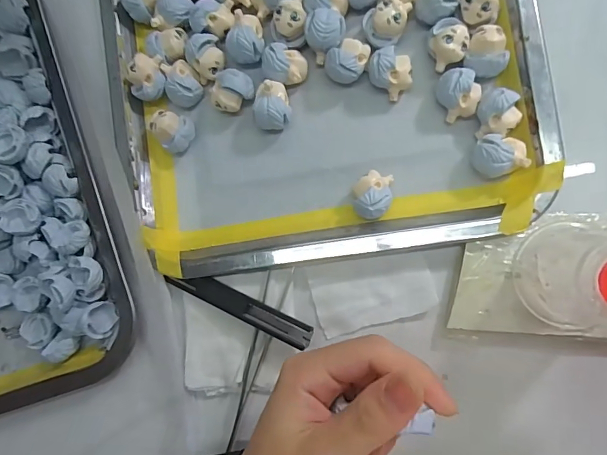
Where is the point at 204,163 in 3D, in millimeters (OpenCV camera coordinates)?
(-67, -43, 289)

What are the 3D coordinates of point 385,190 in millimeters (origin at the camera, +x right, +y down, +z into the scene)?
(47, -21, 249)

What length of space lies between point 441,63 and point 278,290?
0.168m

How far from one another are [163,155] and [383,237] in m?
0.158

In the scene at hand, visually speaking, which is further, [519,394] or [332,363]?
[519,394]

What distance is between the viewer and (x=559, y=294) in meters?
0.242

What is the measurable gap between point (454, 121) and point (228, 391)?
220 millimetres

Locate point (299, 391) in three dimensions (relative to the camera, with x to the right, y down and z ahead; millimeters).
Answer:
(-2, 73, 191)

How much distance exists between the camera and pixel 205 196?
0.289m

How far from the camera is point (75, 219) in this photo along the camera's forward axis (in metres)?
0.281

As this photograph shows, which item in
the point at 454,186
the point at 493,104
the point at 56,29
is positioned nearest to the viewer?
the point at 493,104

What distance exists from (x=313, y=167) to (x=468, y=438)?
0.613ft

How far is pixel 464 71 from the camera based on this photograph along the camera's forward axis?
0.243 m

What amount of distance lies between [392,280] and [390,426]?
0.366 feet

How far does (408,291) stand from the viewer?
0.264 metres

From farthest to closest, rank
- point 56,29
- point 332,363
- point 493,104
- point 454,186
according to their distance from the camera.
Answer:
point 56,29, point 454,186, point 493,104, point 332,363

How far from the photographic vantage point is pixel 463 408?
0.255m

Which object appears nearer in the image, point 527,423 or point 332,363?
point 332,363

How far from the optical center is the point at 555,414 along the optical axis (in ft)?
0.804

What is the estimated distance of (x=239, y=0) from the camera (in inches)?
10.74

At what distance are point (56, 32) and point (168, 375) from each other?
24.5 centimetres

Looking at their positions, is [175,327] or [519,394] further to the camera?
[175,327]

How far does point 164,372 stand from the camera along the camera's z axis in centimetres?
28.0
